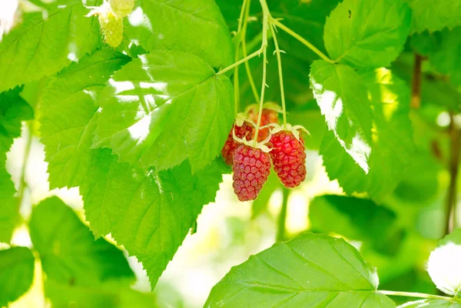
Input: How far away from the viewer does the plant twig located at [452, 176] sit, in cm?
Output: Around 68.1 centimetres.
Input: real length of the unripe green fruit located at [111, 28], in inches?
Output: It's about 0.7 inches long.
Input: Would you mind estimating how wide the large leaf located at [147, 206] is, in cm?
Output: That'd be about 6.8 centimetres.
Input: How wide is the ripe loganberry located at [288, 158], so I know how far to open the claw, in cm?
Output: I'd put it at 1.8 centimetres.
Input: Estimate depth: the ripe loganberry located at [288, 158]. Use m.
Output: 0.455 metres or so.
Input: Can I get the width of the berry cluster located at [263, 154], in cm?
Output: I'd say 4.5 centimetres.
